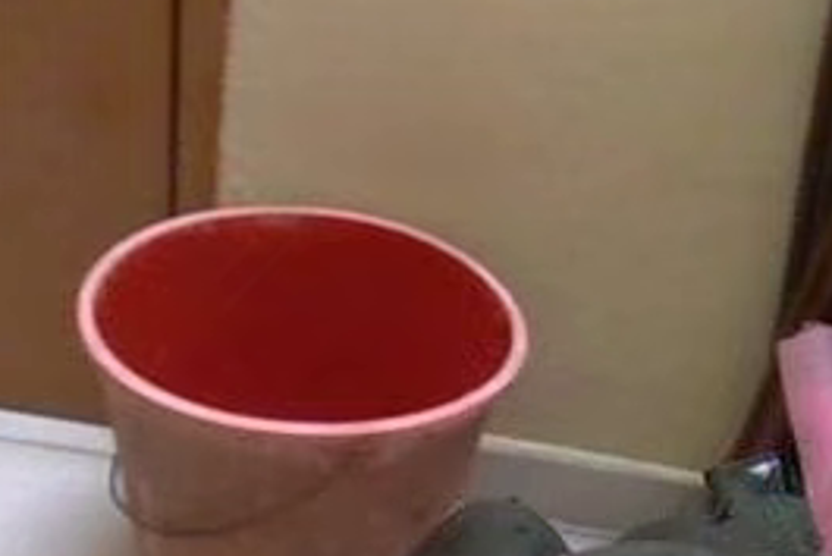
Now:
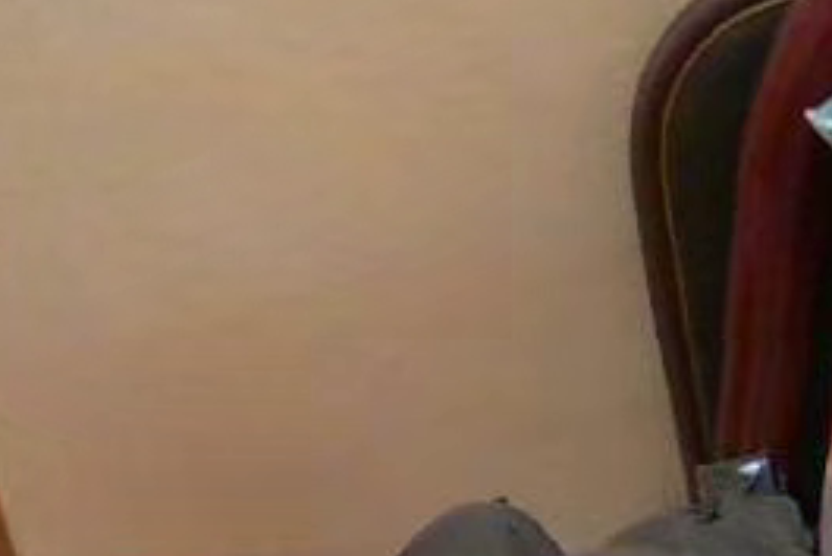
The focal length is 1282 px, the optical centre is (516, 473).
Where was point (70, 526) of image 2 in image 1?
[273, 135]
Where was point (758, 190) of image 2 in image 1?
out of view
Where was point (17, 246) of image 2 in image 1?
out of view
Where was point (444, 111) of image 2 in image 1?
out of view
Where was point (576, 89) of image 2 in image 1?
out of view
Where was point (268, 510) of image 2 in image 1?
[438, 175]
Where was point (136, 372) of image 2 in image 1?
[378, 15]
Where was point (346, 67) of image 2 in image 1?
out of view
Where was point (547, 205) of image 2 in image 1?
out of view
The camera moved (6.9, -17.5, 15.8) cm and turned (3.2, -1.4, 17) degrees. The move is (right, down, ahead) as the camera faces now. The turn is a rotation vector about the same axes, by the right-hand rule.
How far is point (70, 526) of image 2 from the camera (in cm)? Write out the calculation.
Same point in image 1: (273, 135)
Lens distortion: small
Without the rotation = (273, 135) rotated by (-3.2, 1.4, -17) degrees = (231, 290)
Shift in y = 290 - 526 = -236 px
Pixels from centre = 290 - 473 = -183 px
Depth = (focal length * move down - pixels from centre * move ahead) / shift = (1282 * (-17.5) - (-183) * 15.8) / (-236) = (-22435 - (-2891.4)) / (-236) = -19543.6 / (-236) = 82.8 cm
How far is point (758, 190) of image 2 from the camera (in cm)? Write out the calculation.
Same point in image 1: out of view, so can't triangulate
Estimated depth: about 61.7 cm
